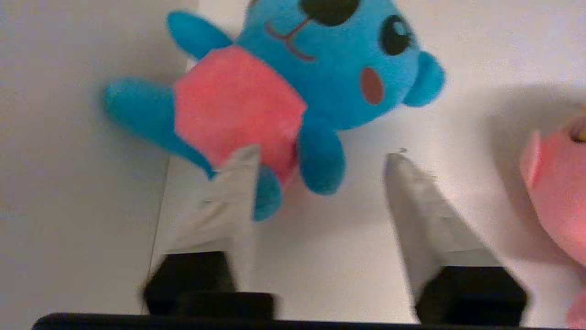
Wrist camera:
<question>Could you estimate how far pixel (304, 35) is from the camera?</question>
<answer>Roughly 17.0 cm</answer>
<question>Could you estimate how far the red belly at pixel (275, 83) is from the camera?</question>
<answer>Roughly 16.5 cm</answer>
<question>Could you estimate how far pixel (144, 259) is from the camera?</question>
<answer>Roughly 20.7 cm</answer>
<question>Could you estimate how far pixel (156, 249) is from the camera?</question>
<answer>Roughly 21.4 cm</answer>
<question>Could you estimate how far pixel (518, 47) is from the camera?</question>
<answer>Roughly 23.7 cm</answer>
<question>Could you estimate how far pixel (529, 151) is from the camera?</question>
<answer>Roughly 19.0 cm</answer>
